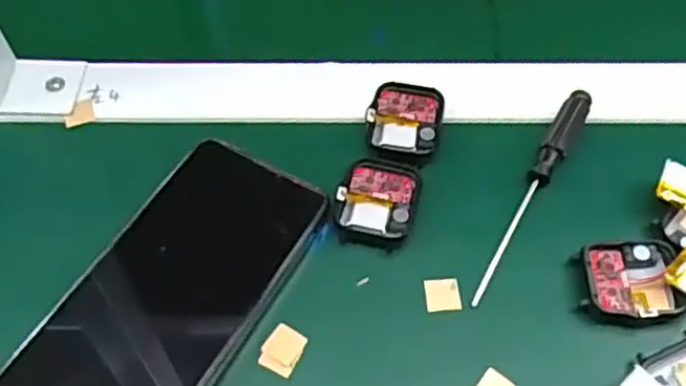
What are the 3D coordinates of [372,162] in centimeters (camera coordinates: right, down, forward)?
(1.5, -1.6, 35.6)

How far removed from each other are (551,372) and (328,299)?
102 mm

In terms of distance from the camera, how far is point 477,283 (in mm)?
328

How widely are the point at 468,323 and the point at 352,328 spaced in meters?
0.052

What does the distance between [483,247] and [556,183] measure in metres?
0.051

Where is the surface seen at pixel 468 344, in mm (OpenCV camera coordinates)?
(55, 67, 313)

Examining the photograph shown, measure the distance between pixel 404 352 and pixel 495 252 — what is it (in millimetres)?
66

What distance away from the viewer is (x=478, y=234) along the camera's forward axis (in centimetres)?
34.0

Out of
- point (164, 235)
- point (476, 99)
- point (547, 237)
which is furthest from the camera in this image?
point (164, 235)

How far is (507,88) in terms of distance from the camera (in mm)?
379

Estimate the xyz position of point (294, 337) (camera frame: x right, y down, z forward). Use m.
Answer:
(-0.022, 0.064, 0.315)

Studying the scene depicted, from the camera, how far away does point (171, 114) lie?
1.249ft

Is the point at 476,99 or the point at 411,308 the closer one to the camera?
the point at 411,308

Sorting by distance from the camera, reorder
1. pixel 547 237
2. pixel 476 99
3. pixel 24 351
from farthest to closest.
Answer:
pixel 476 99
pixel 547 237
pixel 24 351

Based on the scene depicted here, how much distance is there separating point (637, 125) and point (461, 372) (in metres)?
0.159

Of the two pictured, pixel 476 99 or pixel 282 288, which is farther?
pixel 476 99

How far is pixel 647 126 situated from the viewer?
0.360m

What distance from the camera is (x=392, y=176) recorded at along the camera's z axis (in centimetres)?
35.0

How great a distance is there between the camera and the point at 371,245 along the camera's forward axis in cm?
33.5

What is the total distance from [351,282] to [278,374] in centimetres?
5.3

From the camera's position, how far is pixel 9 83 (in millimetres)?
389

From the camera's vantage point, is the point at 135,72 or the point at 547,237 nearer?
the point at 547,237

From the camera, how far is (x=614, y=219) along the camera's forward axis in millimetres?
340
